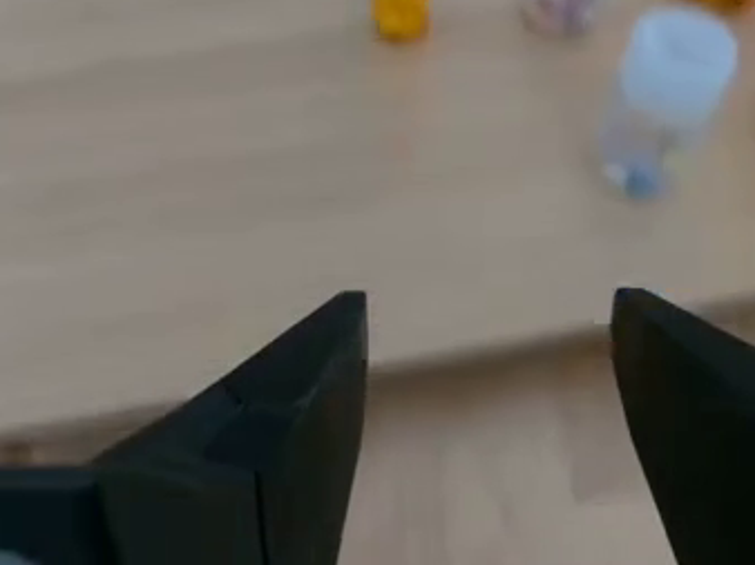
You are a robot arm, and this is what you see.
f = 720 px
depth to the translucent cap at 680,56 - 0.210 metres
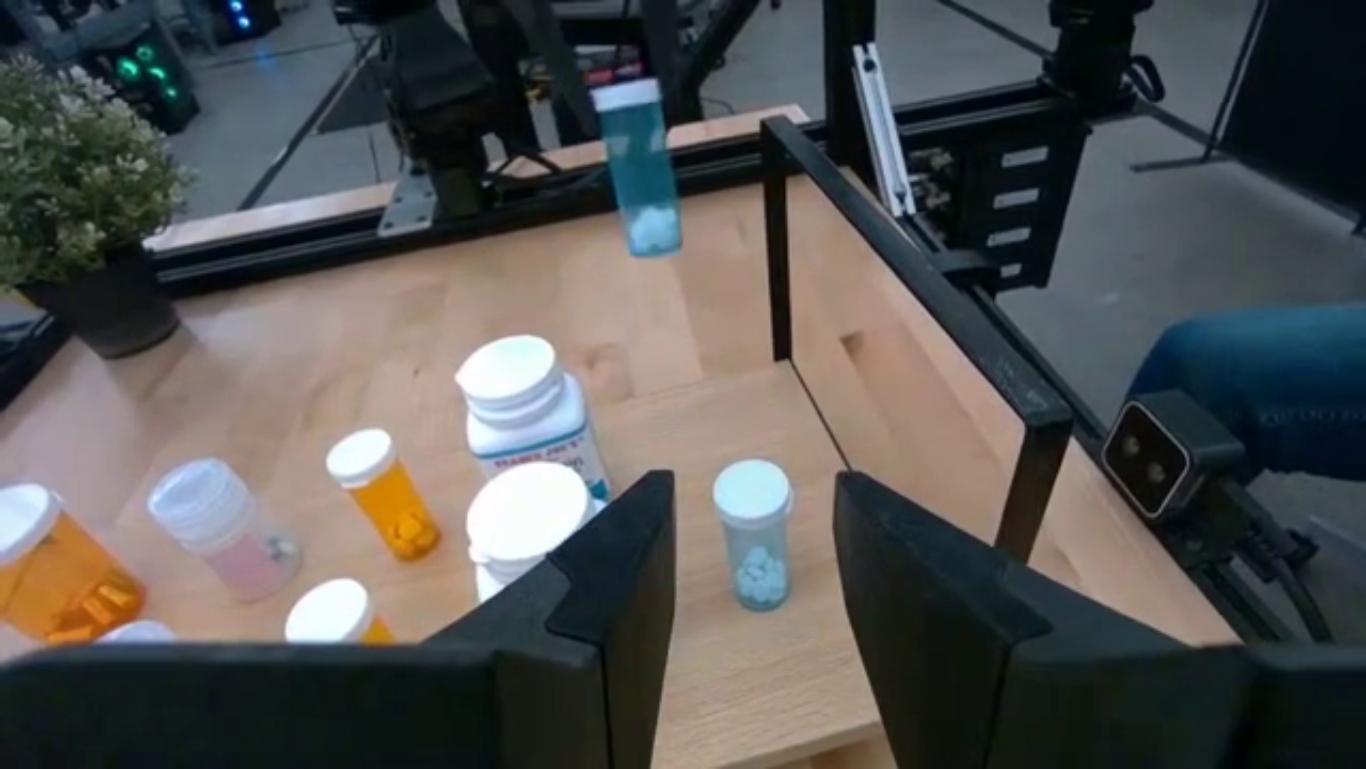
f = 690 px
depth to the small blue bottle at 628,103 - 0.245 metres
